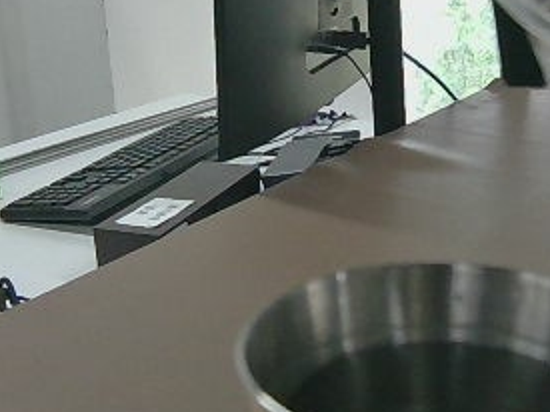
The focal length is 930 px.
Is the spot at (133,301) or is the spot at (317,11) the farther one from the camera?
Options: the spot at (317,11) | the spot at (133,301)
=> the spot at (317,11)
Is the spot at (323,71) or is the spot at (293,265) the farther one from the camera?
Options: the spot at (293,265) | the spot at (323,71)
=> the spot at (323,71)
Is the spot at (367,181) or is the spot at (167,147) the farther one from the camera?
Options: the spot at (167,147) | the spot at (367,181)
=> the spot at (167,147)
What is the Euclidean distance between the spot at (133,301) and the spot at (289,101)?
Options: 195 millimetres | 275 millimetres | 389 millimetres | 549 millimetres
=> 389 millimetres
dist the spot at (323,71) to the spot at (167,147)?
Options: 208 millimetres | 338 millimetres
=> 338 millimetres
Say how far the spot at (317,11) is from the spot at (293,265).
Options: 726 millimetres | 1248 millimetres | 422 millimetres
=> 422 millimetres
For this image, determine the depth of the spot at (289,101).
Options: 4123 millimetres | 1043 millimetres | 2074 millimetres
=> 1043 millimetres
